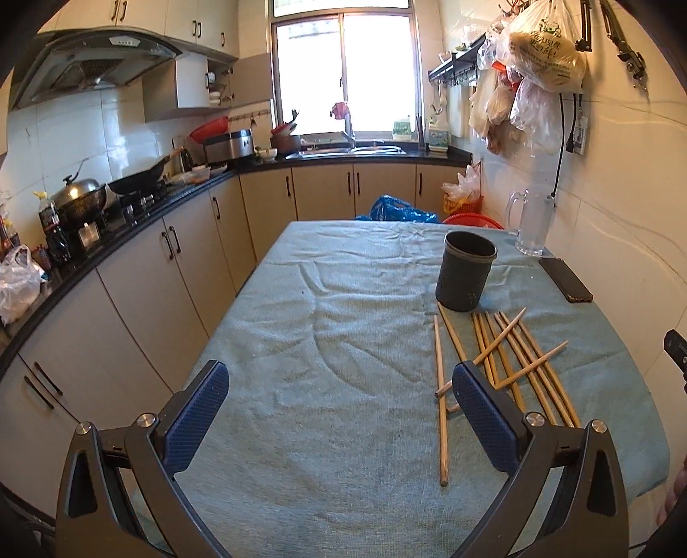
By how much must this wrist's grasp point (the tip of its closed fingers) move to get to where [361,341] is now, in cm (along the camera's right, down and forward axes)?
(2.6, 3.8, 20.8)

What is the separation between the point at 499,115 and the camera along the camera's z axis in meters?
0.738

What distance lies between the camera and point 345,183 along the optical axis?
148.3cm

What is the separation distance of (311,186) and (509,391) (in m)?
1.505

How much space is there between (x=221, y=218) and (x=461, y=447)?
1.488 m

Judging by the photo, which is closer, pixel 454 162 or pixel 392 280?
pixel 392 280

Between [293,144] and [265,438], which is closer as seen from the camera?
[265,438]

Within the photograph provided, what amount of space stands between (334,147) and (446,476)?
6.692 feet

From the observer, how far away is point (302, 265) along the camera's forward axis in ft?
1.664

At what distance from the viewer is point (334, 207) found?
1.573m

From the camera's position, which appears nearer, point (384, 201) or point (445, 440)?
point (445, 440)

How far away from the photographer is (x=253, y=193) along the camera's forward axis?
1.559m

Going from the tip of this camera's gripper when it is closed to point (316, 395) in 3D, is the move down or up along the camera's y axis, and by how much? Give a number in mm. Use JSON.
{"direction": "down", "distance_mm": 86}

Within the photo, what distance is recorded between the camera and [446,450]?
0.205 m

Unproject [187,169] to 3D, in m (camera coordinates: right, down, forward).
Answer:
(-1.052, -0.796, 1.459)

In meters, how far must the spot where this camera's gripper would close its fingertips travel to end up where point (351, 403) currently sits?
0.161

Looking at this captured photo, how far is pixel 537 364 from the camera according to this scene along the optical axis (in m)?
0.264

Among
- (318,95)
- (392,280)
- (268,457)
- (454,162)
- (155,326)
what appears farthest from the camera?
(318,95)

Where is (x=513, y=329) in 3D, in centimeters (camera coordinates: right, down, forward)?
(25.6, 6.5, 32.9)

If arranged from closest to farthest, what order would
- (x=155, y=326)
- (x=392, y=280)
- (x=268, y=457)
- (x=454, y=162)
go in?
(x=268, y=457) < (x=392, y=280) < (x=155, y=326) < (x=454, y=162)

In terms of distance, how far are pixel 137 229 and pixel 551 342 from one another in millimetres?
1189

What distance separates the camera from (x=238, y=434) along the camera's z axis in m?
0.227

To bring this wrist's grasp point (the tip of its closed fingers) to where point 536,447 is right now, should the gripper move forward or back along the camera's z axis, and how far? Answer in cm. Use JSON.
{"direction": "back", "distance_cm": 8.2}

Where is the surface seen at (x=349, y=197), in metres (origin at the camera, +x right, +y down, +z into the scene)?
(0.050, -0.534, 1.528)

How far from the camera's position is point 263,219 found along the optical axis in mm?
1667

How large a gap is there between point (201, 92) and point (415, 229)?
170.1 centimetres

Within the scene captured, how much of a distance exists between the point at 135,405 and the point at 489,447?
1091 millimetres
